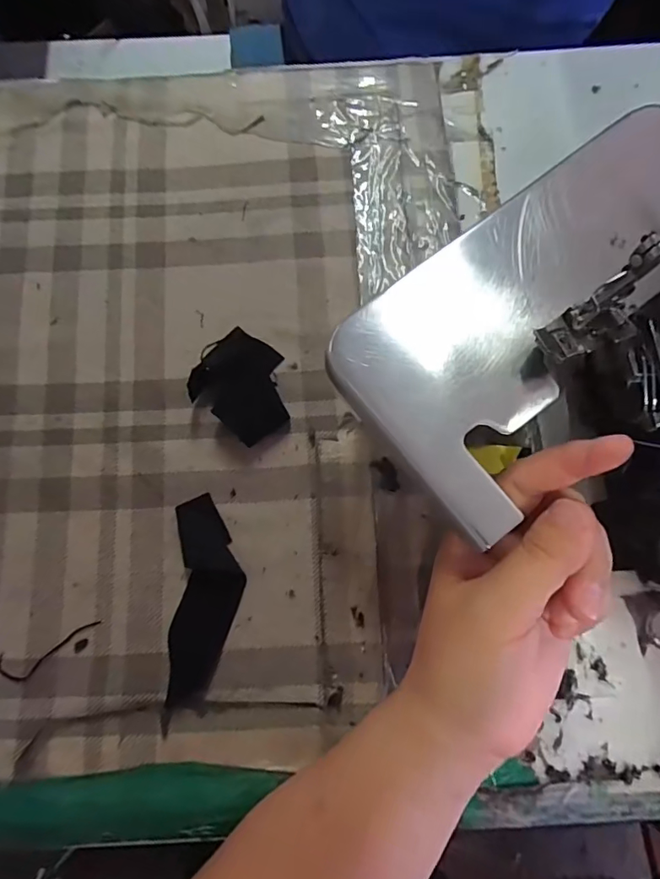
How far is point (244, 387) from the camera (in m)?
0.290
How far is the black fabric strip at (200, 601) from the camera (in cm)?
27.5
